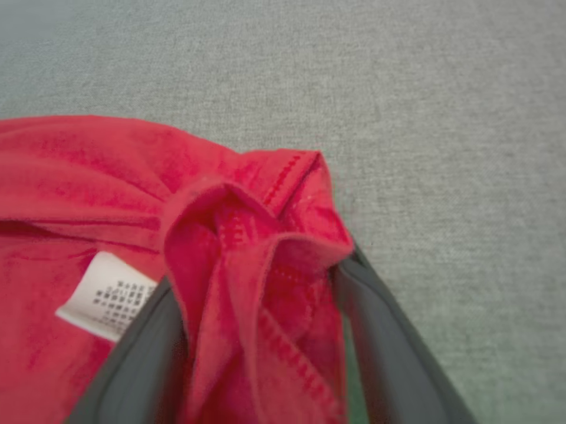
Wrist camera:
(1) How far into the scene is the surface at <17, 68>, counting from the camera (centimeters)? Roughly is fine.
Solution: 18
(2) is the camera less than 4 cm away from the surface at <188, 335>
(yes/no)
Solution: no
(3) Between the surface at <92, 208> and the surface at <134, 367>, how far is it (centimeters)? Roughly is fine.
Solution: 6
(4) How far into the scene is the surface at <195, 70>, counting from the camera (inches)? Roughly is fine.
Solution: 6
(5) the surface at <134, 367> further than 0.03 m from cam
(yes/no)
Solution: yes
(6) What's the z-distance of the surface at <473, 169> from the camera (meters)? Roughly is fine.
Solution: 0.10
